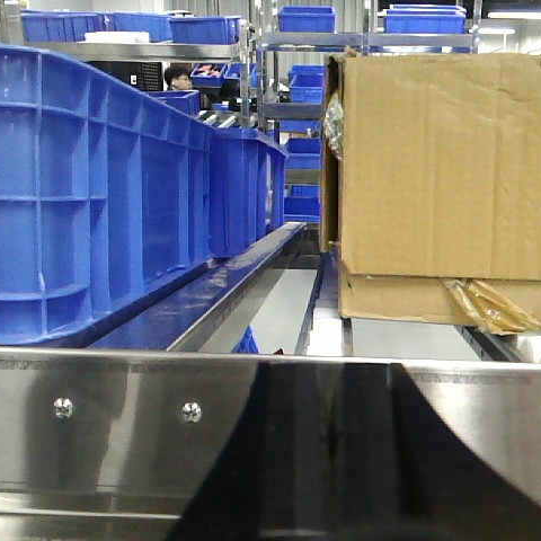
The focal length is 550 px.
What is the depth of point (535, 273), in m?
0.388
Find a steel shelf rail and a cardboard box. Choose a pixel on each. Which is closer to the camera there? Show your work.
Steel shelf rail: pixel (104, 417), depth ≈ 25.5 cm
Cardboard box: pixel (511, 182), depth ≈ 38.5 cm
Comparison: 25.5 < 38.5
Closer: steel shelf rail
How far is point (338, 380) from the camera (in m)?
0.102
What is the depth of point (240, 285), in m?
0.534
